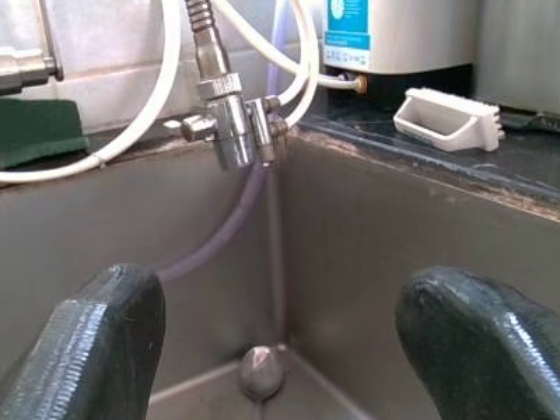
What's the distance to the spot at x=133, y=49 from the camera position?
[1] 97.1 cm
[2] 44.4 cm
2
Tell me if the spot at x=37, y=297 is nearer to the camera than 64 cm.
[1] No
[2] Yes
2
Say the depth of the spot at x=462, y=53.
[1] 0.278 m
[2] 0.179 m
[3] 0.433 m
3
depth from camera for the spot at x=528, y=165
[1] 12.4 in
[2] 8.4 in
1
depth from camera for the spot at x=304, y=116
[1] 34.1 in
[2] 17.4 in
2
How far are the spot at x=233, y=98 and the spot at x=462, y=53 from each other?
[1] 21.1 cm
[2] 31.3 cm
1
